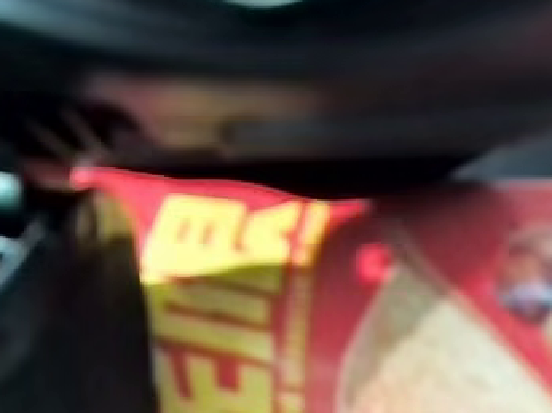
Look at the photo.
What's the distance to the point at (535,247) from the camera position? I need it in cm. Approx. 6.6 centimetres
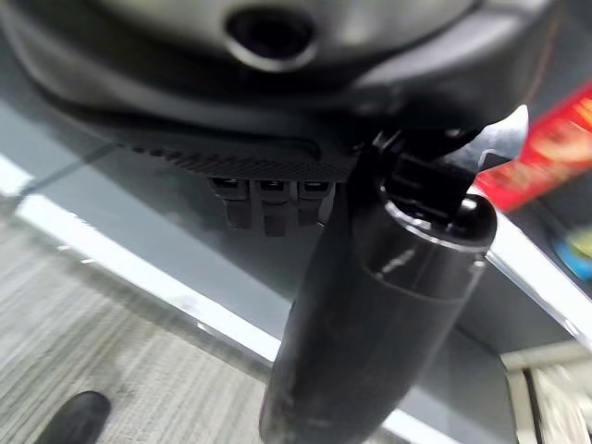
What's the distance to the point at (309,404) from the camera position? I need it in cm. Approx. 7.5 centimetres
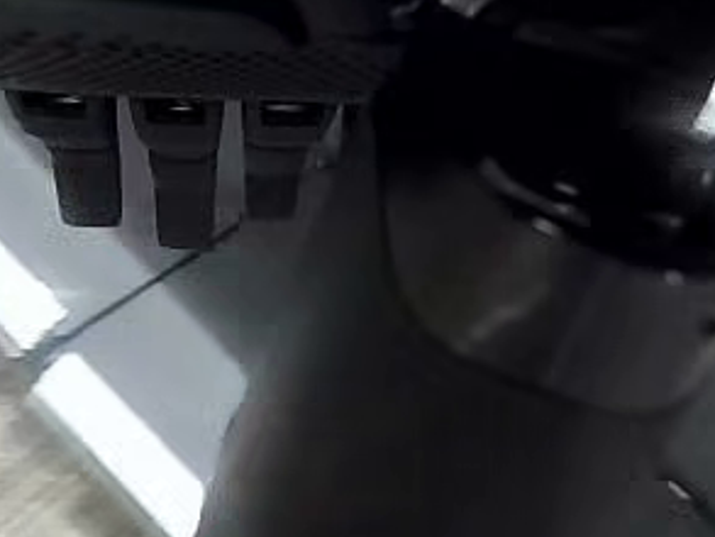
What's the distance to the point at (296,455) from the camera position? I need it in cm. Approx. 6.6 centimetres
